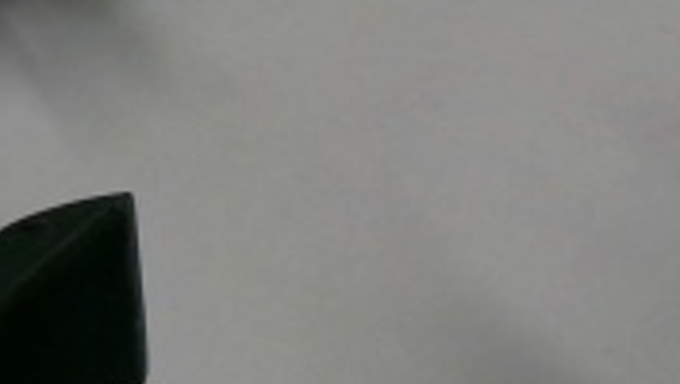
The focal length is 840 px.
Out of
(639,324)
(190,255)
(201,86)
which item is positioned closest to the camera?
(639,324)

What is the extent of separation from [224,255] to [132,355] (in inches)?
5.41

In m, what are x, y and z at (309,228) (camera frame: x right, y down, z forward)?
(-0.007, 0.009, 0.224)

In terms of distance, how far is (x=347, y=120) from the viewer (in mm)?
241

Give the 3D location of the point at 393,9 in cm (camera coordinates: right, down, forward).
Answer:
(1.8, -5.8, 26.2)

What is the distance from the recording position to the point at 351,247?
21.2cm

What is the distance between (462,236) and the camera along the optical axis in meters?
0.198

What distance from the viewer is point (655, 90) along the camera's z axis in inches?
7.71

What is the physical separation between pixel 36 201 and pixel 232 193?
3.11 inches

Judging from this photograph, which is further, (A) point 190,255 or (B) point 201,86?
(B) point 201,86

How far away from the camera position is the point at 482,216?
7.83 inches

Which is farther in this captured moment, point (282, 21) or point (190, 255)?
point (282, 21)

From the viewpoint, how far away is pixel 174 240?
0.805ft

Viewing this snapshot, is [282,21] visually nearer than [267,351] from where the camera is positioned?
No

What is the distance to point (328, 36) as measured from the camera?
0.269 metres

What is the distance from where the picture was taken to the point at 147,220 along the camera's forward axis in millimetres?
256

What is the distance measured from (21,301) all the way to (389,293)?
0.426 feet

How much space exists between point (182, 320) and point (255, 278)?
0.022 metres

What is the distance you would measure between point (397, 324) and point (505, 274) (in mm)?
27

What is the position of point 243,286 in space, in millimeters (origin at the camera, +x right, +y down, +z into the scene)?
(-24, 24, 222)

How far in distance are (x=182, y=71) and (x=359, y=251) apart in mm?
117

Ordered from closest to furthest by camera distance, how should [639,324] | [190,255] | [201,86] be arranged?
[639,324], [190,255], [201,86]

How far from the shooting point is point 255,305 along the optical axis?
0.217 metres
